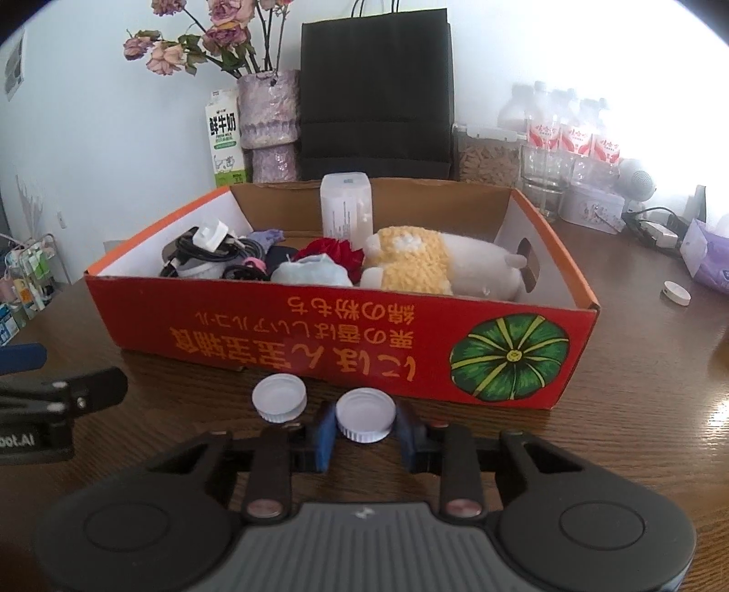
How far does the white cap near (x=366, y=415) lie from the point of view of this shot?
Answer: about 5.3 in
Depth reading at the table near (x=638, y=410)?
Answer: about 6.4 in
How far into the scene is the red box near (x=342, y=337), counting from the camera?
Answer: about 6.5 in
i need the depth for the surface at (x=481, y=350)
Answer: about 6.0 in
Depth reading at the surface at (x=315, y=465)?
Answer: about 3.6 in
